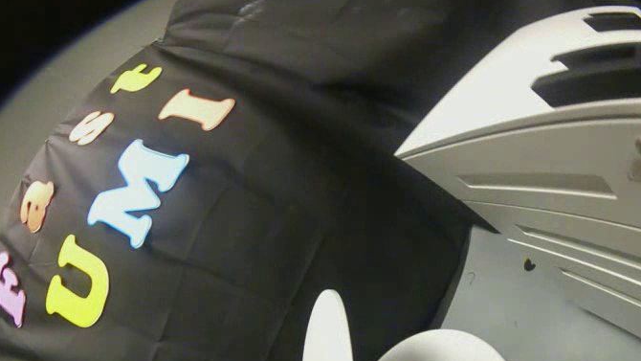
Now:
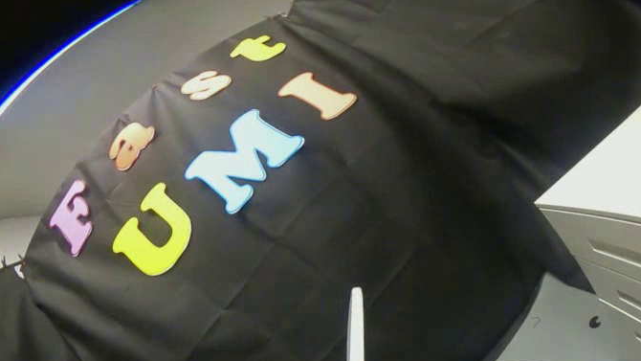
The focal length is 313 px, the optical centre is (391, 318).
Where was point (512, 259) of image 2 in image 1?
[430, 219]
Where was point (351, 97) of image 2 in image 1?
[229, 102]
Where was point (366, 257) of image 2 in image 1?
[276, 256]
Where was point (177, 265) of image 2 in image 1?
[105, 311]
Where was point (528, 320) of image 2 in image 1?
[464, 277]
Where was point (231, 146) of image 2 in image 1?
[122, 182]
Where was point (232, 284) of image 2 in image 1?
[158, 315]
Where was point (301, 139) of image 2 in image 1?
[186, 156]
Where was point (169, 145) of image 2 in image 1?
[69, 195]
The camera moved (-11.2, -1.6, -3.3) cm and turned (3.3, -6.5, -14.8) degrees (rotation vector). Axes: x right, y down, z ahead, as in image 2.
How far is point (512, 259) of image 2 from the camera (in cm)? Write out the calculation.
In image 1: (430, 219)
Lens distortion: too large to triangulate
Estimated depth ≈ 112.4 cm
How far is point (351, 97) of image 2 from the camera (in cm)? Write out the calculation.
In image 1: (229, 102)
Lens distortion: too large to triangulate
Estimated depth ≈ 84.7 cm
